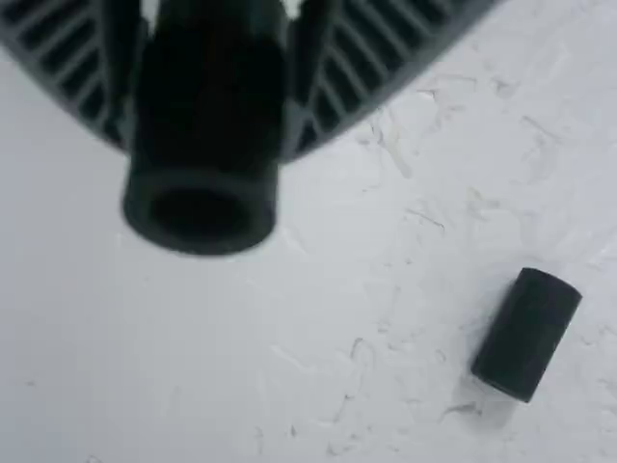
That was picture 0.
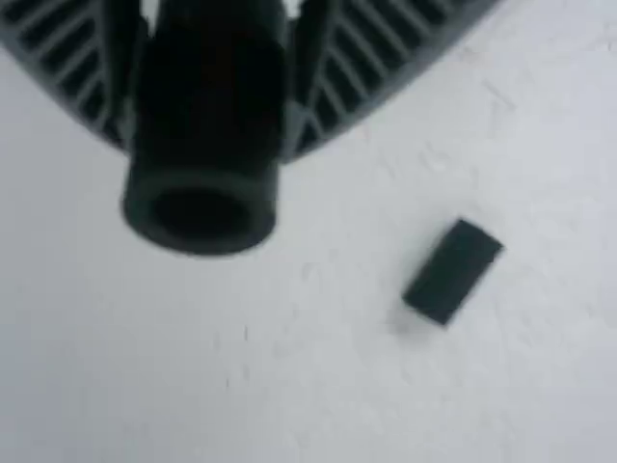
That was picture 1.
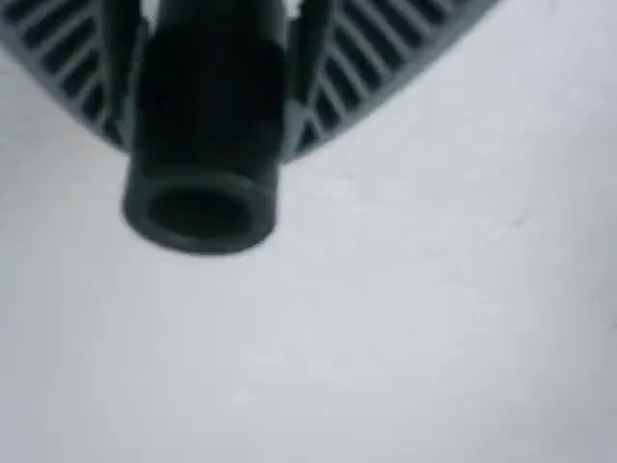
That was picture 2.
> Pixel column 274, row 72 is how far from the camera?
113mm
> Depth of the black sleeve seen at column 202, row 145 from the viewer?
99mm
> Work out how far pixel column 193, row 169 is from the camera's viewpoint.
97mm
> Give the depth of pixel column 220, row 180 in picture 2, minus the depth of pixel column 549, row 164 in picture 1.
-168mm
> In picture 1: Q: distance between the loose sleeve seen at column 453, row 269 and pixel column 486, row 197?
52mm
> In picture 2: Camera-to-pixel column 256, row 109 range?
106mm
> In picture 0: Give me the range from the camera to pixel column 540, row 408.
231mm
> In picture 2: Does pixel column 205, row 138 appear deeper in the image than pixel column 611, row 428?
no
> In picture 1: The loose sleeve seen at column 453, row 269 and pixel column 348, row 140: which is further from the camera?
pixel column 348, row 140
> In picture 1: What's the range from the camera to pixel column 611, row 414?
233mm
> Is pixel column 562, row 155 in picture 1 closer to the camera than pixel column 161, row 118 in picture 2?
no
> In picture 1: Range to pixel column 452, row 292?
251mm
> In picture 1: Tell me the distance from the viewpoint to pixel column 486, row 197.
269mm
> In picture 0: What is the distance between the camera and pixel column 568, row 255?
228mm
